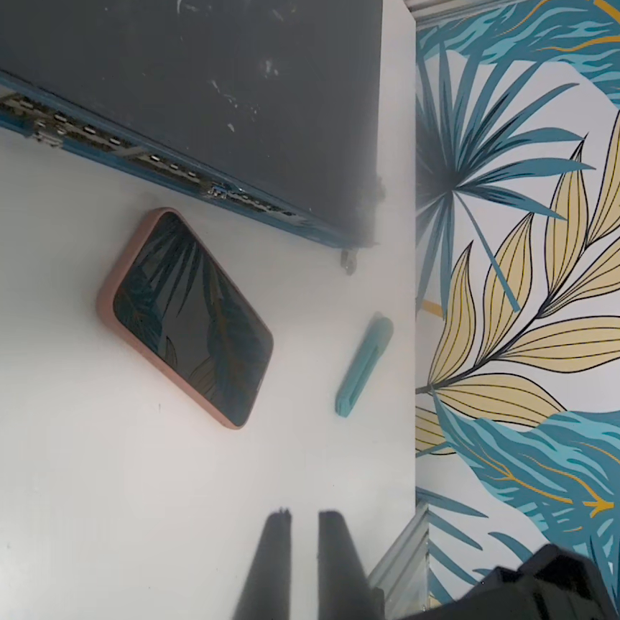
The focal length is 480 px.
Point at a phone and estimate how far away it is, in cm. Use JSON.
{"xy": [171, 302], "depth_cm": 28.2}
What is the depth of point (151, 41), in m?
0.230
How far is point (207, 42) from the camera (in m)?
0.266
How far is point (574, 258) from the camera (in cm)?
65.7
